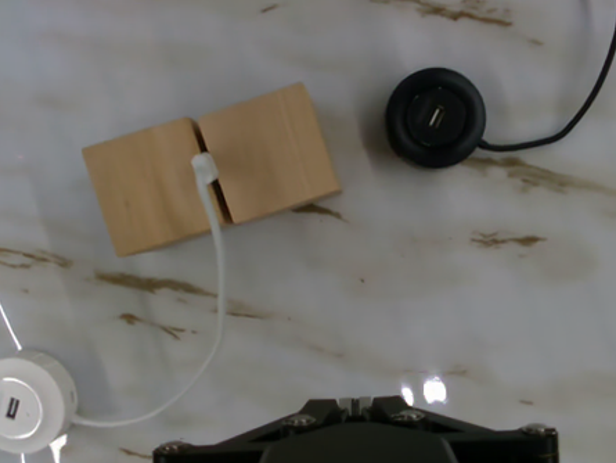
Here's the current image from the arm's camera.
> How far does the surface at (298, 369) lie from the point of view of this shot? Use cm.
Roughly 39.7 cm
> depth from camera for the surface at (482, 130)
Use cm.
Roughly 36.3 cm
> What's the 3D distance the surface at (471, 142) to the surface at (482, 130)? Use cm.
Roughly 0.9 cm
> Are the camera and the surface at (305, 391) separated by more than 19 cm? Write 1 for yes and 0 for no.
1
